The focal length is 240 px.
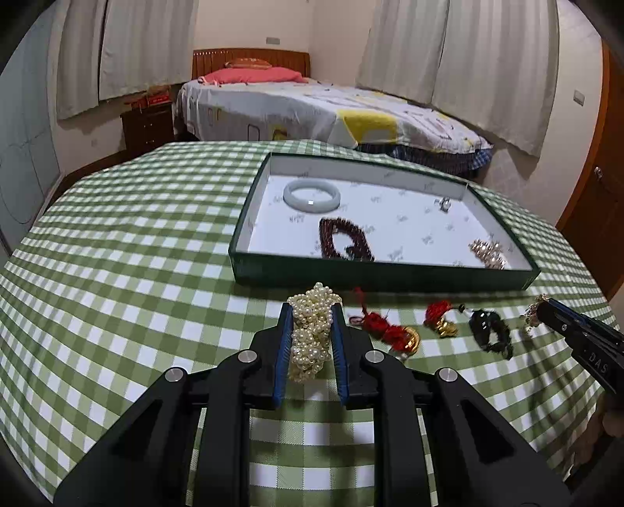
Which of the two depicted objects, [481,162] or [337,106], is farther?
[481,162]

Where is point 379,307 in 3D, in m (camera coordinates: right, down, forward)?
(0.052, 0.044, 0.180)

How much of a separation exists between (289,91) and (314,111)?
35.0 cm

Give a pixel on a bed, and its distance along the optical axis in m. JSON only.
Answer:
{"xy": [320, 109], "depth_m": 0.522}

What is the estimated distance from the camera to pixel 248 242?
21.0cm

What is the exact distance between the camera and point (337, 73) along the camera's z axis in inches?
79.35

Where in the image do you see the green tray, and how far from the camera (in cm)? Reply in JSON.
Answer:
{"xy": [382, 279], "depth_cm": 17.8}

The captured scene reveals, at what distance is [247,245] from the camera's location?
206 millimetres

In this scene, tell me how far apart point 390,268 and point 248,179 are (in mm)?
235

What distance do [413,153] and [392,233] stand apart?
61.9 centimetres

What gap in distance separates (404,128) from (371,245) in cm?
58.8

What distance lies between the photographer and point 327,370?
0.14 m

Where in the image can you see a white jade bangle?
[311, 194]

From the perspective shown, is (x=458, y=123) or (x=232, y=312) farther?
(x=458, y=123)

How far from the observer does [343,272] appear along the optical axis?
0.560 feet

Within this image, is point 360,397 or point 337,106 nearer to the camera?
point 360,397

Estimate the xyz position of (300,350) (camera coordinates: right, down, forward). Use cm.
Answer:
(-0.6, 4.8, 11.2)

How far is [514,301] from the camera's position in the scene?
0.641 ft

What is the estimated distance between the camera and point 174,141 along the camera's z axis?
1.67 m

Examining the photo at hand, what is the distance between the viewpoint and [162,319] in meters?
0.15
